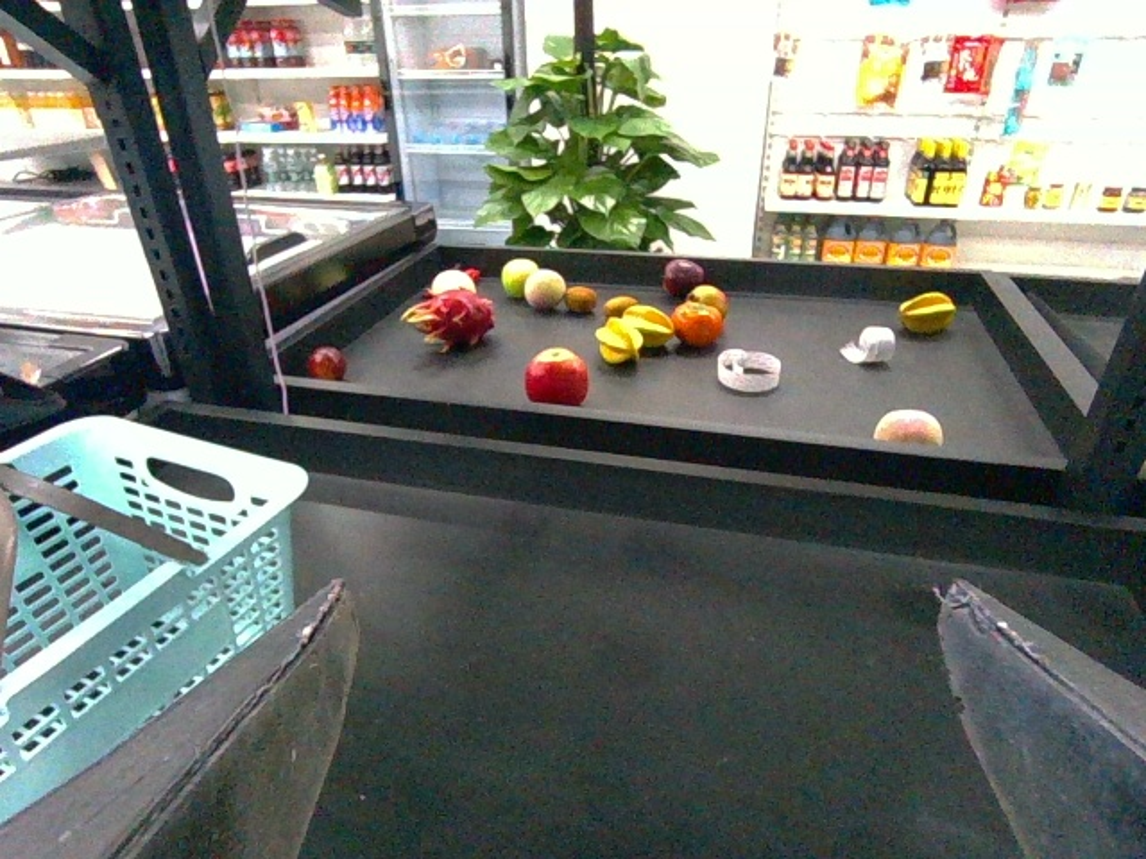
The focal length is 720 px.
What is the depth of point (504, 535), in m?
0.789
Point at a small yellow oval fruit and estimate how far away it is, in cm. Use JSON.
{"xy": [928, 314], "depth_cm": 127.7}
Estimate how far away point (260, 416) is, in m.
0.914
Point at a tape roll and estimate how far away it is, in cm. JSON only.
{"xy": [742, 371], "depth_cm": 111.2}
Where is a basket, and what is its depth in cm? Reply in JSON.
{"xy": [117, 627], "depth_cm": 42.7}
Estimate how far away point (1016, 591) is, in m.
0.701
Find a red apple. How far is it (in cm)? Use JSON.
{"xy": [555, 374], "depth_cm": 101.1}
